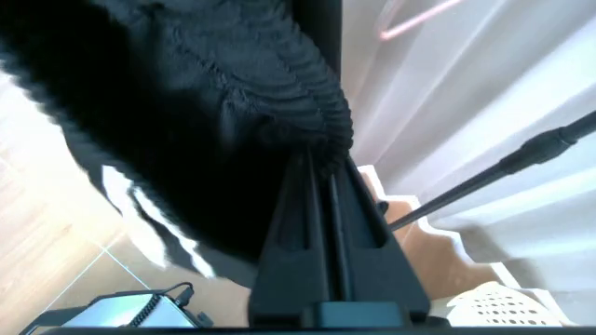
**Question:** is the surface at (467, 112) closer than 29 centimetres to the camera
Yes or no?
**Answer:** No

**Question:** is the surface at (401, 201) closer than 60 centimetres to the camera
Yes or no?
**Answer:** No

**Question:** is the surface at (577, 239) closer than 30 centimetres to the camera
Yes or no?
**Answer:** No

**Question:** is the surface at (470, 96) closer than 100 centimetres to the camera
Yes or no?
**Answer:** Yes

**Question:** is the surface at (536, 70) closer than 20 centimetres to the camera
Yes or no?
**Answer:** No

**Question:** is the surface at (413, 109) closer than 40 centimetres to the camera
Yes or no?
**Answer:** No

